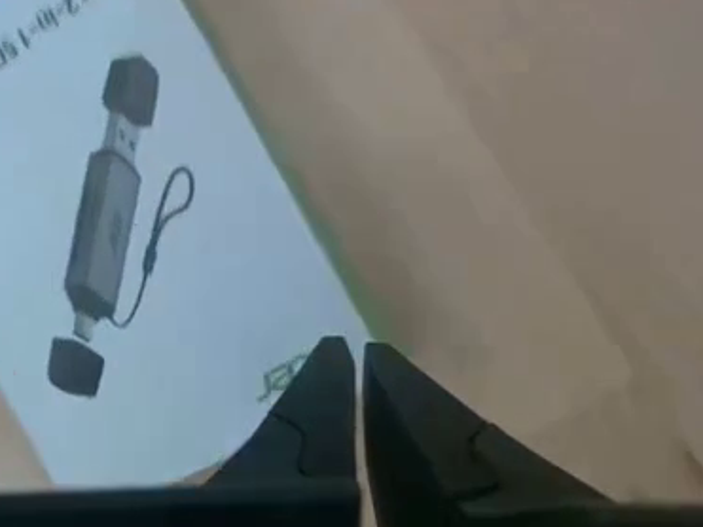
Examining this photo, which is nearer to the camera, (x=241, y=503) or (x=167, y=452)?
(x=241, y=503)

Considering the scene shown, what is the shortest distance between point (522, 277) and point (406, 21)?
0.204 ft

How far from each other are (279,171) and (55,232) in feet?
0.17

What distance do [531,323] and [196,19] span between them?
99mm

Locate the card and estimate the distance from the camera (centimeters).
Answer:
(91, 243), 13.3 centimeters

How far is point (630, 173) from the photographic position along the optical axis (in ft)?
0.44

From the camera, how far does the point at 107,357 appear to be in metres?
0.14

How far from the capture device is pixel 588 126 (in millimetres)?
135

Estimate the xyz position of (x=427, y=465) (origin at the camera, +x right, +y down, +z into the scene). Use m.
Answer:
(0.008, 0.022, 0.068)

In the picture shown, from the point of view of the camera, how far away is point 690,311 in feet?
0.45

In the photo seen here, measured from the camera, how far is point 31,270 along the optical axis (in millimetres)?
135

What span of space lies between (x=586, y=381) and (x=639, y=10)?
3.17 inches

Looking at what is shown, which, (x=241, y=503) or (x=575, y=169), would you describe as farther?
(x=575, y=169)

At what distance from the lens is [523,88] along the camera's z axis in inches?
5.32

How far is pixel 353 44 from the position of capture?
13.8 centimetres

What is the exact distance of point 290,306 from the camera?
130 mm

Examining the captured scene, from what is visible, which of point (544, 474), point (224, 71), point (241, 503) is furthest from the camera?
point (224, 71)

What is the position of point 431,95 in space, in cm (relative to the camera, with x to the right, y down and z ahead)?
(1.7, -3.7, 13.7)
